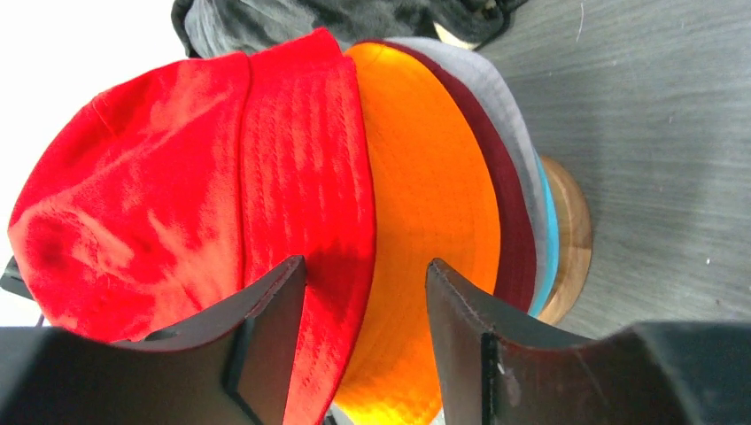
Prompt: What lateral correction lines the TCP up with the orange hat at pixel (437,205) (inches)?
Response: 1.2 to the right

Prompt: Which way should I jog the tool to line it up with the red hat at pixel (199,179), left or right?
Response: left

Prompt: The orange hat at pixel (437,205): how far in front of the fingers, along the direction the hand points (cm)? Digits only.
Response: 2.8

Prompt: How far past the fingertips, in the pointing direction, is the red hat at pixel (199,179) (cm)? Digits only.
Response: 3.1

